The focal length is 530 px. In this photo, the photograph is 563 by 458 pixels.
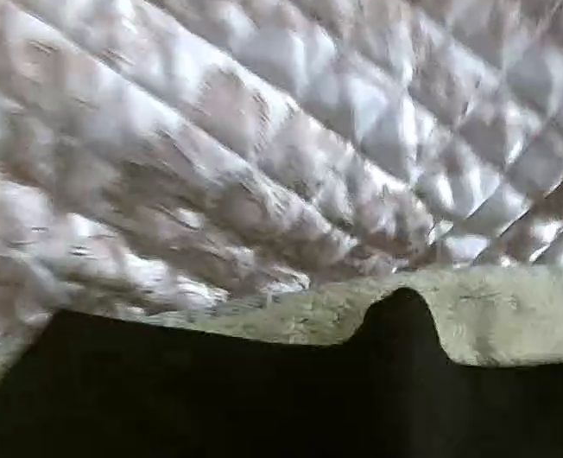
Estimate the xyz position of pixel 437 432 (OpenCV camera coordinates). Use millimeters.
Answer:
(46, 61, 147)

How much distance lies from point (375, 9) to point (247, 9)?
0.054 metres

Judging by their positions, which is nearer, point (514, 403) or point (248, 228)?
point (514, 403)

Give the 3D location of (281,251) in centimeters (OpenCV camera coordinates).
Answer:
(0.0, 1.0, 24.9)

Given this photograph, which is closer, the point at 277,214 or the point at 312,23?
the point at 312,23

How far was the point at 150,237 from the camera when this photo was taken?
0.243 meters

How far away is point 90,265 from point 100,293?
15 millimetres

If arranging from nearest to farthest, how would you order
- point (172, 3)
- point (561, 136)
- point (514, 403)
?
point (514, 403)
point (172, 3)
point (561, 136)

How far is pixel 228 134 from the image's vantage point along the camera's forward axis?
0.744 feet

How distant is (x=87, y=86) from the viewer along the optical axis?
0.703ft

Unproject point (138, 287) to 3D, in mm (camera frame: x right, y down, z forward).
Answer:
(-70, 26, 251)

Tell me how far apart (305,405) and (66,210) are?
0.468 ft

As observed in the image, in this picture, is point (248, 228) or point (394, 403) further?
point (248, 228)

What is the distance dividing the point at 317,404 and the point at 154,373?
0.217 ft

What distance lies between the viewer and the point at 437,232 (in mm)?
250

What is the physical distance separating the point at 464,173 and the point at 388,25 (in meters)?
0.079

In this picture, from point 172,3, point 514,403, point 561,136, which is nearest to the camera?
point 514,403

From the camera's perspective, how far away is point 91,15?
0.677 feet

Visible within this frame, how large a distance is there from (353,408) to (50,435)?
11.4 cm

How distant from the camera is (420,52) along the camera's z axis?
0.222 m

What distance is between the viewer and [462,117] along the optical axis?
23.1 centimetres

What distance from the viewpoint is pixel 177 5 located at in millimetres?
210

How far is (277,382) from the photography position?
0.589ft
